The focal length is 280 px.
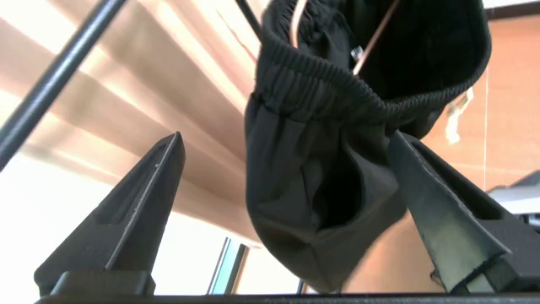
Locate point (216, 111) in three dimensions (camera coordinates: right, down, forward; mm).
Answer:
(-157, -128, 842)

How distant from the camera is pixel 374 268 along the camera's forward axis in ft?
3.642

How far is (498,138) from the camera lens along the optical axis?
3.621 ft

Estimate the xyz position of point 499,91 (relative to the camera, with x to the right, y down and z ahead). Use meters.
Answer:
(1.008, -0.265, 1.173)

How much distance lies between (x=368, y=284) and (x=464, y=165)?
0.626m

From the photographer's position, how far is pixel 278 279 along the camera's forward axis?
1.247m

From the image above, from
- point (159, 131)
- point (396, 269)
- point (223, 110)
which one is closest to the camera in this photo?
point (159, 131)

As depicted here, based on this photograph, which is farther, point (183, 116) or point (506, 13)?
point (506, 13)

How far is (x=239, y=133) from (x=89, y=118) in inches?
18.44

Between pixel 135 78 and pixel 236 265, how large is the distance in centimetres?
104.1

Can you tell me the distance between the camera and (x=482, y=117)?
1.163 meters

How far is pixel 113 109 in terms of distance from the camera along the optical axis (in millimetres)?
595

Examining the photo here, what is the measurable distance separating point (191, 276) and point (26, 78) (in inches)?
41.05

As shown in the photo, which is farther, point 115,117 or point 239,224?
point 239,224

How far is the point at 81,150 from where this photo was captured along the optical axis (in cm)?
54.4

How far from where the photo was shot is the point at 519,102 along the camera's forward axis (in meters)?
1.122

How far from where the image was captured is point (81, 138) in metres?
0.553

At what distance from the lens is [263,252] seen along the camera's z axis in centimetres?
133.6

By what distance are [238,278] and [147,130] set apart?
964 mm

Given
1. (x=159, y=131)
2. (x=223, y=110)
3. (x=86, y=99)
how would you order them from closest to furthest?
(x=86, y=99) < (x=159, y=131) < (x=223, y=110)

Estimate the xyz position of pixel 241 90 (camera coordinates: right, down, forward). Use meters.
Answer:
(-0.087, -0.207, 0.914)

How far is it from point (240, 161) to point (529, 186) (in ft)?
2.912

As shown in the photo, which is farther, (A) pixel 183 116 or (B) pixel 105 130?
(A) pixel 183 116
